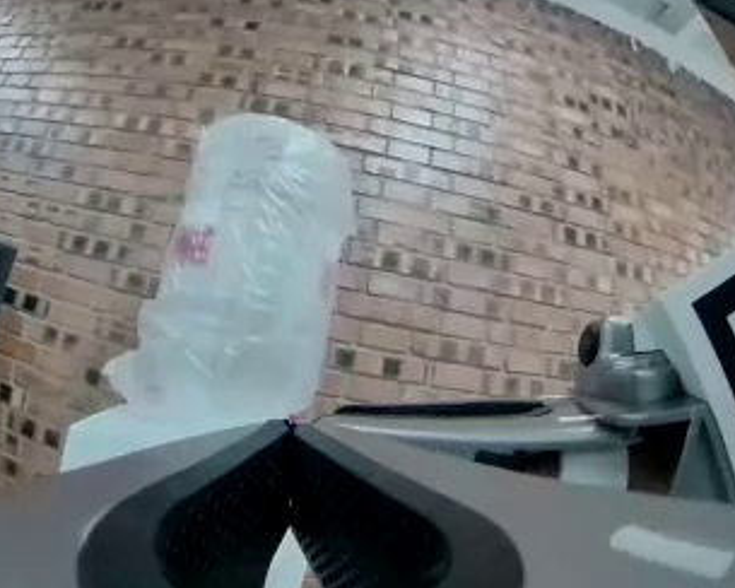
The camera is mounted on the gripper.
Of the pair pixel x=179, y=328 and pixel x=598, y=309, the one farther out is pixel x=598, y=309.
Of the two, pixel x=509, y=116 and pixel x=239, y=420, the farther is pixel x=509, y=116.
The depth of pixel x=379, y=30 is ninety-six centimetres.
The camera sees pixel x=312, y=13 at a depth of ninety-two centimetres.
Pixel x=480, y=227 lies at roughly ninety-one centimetres from the camera.
